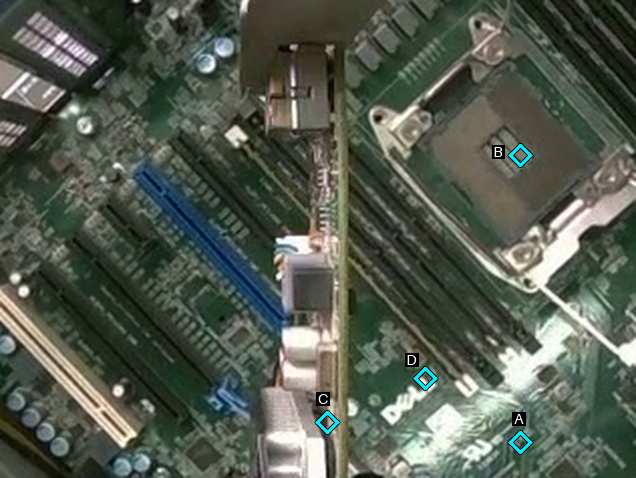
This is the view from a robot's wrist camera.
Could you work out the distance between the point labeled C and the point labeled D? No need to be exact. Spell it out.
twenty centimetres
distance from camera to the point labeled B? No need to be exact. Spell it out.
thirty-four centimetres
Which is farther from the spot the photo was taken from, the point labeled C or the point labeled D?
the point labeled D
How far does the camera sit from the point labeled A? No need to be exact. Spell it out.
thirty-five centimetres
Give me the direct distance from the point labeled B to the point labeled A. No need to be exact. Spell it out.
twelve centimetres
